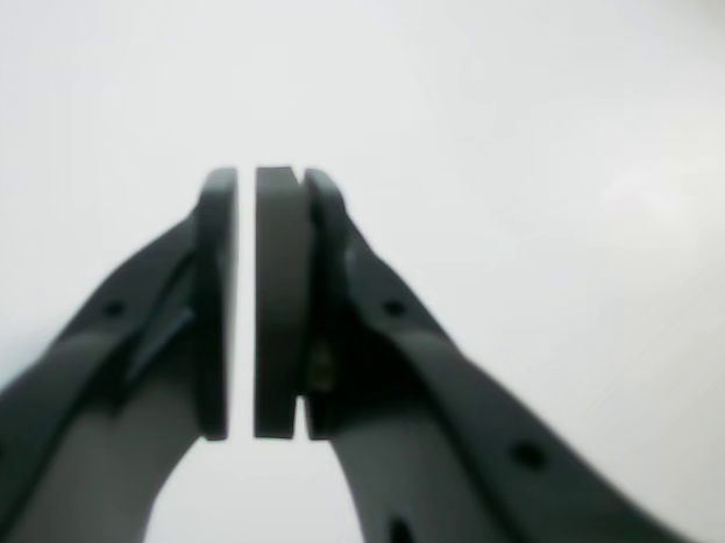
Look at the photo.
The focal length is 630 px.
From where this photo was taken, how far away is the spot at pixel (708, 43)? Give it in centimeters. 19.6 centimeters
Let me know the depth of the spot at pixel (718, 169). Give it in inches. 7.6 inches
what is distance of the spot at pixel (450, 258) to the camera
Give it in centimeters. 19.1 centimeters
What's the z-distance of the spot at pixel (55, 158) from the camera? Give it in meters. 0.196 meters
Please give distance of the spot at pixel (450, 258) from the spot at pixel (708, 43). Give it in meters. 0.096 meters
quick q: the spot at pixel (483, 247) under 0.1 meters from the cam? nope
